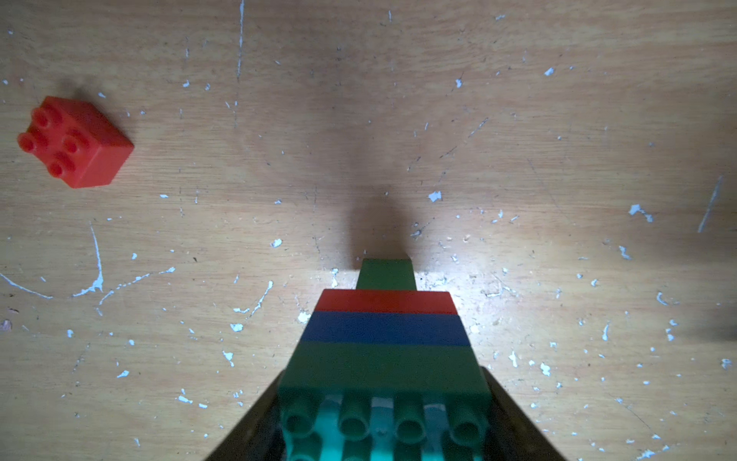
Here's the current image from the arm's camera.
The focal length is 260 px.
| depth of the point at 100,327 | 18.5 centimeters |
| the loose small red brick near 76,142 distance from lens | 13.2 centimeters |
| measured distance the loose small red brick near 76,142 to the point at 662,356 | 37.6 centimeters |
